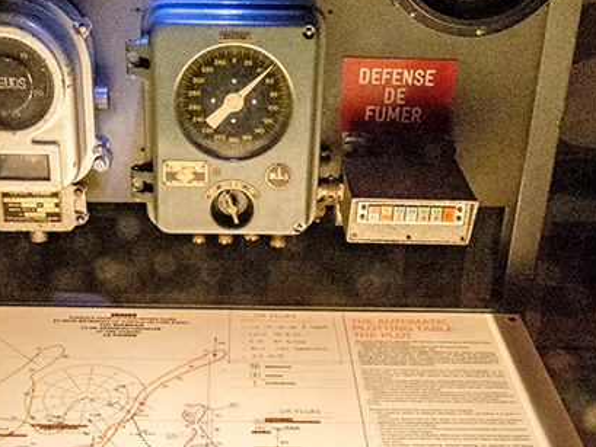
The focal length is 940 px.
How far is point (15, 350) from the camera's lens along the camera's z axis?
161cm

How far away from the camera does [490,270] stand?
188cm

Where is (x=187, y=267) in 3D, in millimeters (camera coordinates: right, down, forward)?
(-220, 87, 1860)

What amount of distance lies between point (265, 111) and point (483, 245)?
56 cm

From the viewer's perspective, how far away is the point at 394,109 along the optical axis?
1.74m

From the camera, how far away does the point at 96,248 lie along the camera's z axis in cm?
183

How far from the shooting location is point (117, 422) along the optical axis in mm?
1443

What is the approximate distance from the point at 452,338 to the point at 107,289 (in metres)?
0.67

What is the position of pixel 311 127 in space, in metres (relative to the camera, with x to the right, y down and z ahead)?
(0.02, -0.16, 1.58)

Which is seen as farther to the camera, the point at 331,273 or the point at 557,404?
the point at 331,273

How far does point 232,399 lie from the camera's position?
1506mm

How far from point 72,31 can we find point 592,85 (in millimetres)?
1279

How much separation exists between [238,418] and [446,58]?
2.43 feet

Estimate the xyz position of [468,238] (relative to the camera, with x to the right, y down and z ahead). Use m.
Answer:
(0.29, 0.03, 1.63)

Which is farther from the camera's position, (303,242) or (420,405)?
(303,242)

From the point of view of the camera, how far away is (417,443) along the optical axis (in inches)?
56.4

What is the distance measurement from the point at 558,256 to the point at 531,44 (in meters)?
0.88

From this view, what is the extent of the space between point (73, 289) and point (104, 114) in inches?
13.8

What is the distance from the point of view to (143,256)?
6.06 ft

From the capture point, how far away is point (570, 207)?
2427 mm
